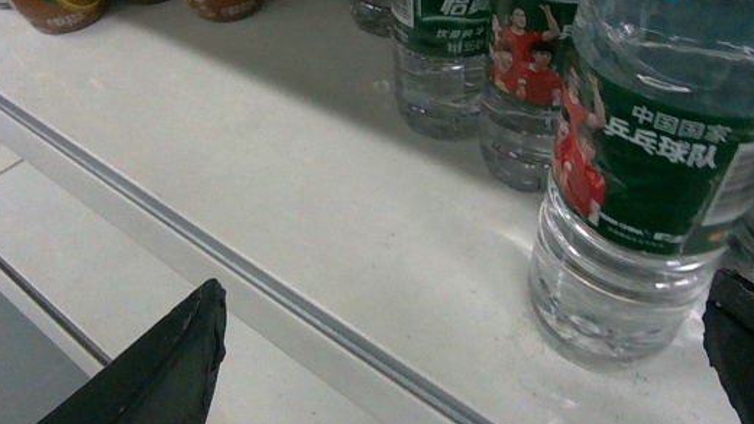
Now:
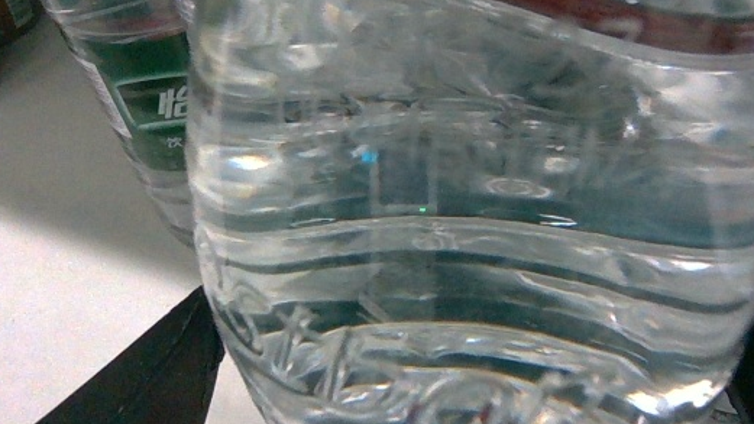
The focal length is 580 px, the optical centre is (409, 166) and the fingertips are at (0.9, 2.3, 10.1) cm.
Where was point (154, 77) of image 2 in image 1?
out of view
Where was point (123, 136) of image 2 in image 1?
[406, 26]
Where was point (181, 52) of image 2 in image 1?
out of view
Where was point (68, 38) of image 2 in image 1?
out of view
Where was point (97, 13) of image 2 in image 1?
out of view
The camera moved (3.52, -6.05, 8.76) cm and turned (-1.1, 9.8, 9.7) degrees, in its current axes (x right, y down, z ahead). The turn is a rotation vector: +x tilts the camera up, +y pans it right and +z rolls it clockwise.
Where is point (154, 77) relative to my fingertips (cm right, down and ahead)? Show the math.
Match in image 1: out of view, so can't triangulate
Depth ≈ 17.4 cm
Right of the camera = (x - centre x) · depth / focal length = (154 - 409) · 17.4 / 580 = -7.7 cm
Down from the camera = (y - centre y) · depth / focal length = (77 - 166) · 17.4 / 580 = -2.7 cm
Offset = (right, down, depth) - fingertips = (-7.7, -2.7, 17.4) - (0.9, 2.3, 10.1) = (-8.6, -5.0, 7.3) cm
If I closed now, would that point be between the fingertips? no
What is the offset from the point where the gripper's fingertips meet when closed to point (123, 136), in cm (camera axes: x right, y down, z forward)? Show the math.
Match in image 1: (406, 26)
Lens distortion: small
Without the rotation = (406, 26) rotated by (1.1, -9.8, -9.7) degrees = (281, 22)
Disparity in x = 281 - 123 = 158 px
Pixels from centre = 281 - 409 = -128 px
Depth = (focal length · move right - pixels from centre · move ahead) / disparity = (580 · 3.52 - (-128) · 8.76) / 158 = (2041.6 - (-1121.28)) / 158 = 3162.88 / 158 = 20.0 cm
Right of the camera = (x - centre x) · depth / focal length = (123 - 409) · 20.0 / 580 = -9.9 cm
Down from the camera = (y - centre y) · depth / focal length = (136 - 166) · 20.0 / 580 = -1.0 cm
Offset = (right, down, depth) - fingertips = (-9.9, -1.0, 20.0) - (0.9, 2.3, 10.1) = (-10.8, -3.3, 9.9) cm
If I closed now, would that point be between the fingertips? no
